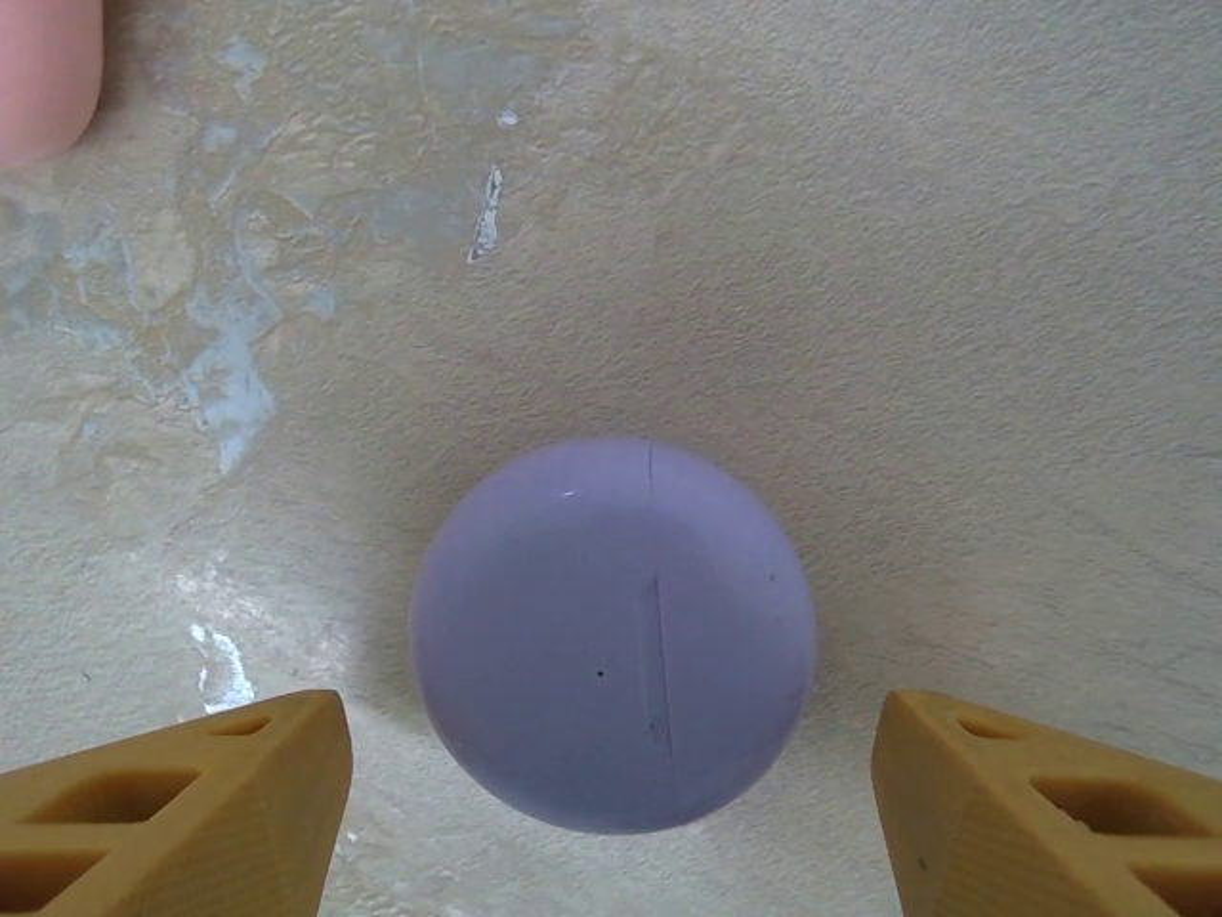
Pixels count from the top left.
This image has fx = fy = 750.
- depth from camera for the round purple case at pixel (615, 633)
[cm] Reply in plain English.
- The distance from the camera to the round purple case at pixel (615, 633) is 8.4 centimetres.
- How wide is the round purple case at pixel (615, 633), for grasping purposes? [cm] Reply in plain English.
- The round purple case at pixel (615, 633) is approximately 4.7 centimetres in width.
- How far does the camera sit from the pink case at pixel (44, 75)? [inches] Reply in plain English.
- The pink case at pixel (44, 75) is at a depth of 3.4 inches.
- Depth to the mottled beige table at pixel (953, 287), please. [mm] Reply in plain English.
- In this image, the depth of the mottled beige table at pixel (953, 287) is roughly 94 millimetres.
